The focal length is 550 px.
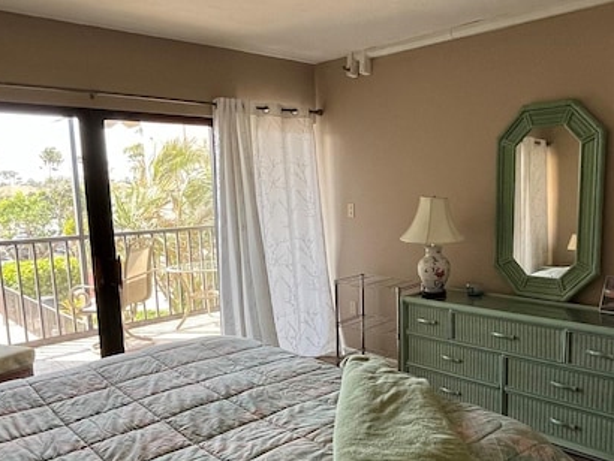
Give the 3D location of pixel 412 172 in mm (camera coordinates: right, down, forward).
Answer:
(728, -391, 3761)

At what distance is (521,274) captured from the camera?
3122 millimetres

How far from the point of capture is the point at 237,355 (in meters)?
2.33

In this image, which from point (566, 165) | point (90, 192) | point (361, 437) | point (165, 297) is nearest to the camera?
point (361, 437)

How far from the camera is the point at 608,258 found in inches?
109

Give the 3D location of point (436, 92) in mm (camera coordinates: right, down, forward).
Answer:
(840, -887, 3564)

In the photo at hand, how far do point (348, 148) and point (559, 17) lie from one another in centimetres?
175

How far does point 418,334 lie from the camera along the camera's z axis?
10.7 ft

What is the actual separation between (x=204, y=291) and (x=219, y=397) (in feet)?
9.51

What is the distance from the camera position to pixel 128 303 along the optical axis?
14.5 ft

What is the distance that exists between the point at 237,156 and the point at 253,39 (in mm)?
762

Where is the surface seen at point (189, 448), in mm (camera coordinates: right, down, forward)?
(-324, 607, 1529)

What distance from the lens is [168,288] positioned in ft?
15.4

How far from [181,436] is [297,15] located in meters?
2.44

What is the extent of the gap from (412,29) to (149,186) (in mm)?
2022

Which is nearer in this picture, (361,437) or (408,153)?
(361,437)

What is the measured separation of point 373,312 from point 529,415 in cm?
162

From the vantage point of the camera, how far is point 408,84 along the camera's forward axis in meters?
3.74

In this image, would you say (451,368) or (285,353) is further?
(451,368)

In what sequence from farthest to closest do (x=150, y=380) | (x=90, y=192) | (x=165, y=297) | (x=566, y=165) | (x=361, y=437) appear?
(x=165, y=297), (x=90, y=192), (x=566, y=165), (x=150, y=380), (x=361, y=437)

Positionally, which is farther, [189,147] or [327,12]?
[189,147]

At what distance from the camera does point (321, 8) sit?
3079 mm

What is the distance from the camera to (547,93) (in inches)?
118
